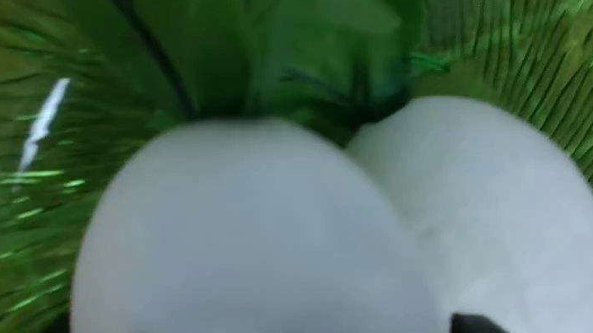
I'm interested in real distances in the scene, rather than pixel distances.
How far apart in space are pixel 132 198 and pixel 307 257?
0.026 meters

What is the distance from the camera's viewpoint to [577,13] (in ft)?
0.785

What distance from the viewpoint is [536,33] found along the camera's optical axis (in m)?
0.236

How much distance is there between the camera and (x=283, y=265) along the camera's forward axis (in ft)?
0.310

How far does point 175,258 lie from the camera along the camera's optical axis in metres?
0.094

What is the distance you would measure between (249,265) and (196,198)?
1.3 cm

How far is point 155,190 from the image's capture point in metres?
0.103

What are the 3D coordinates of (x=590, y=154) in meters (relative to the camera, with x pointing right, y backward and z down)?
(0.092, -0.246, -0.004)

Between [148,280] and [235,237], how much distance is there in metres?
0.012

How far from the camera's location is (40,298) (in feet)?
0.509

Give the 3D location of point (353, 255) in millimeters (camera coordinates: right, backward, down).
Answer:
(7, -101, 12)

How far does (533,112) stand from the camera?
0.778 feet

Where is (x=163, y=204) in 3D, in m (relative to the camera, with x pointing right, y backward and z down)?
(-0.018, -0.100, 0.005)

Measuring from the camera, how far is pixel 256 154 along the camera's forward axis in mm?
107

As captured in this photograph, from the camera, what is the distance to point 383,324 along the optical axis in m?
0.097

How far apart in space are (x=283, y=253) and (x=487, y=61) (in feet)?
0.501
